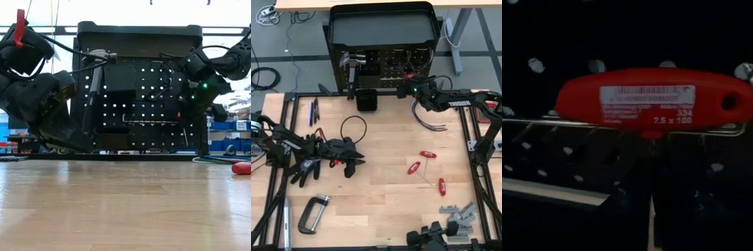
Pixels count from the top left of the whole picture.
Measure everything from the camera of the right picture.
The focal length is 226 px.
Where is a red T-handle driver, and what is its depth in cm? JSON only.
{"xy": [655, 97], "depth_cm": 8.2}
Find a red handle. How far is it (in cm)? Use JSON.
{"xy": [648, 111], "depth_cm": 8.4}
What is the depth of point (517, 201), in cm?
20.6
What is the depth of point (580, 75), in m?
0.107
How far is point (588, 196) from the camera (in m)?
0.191
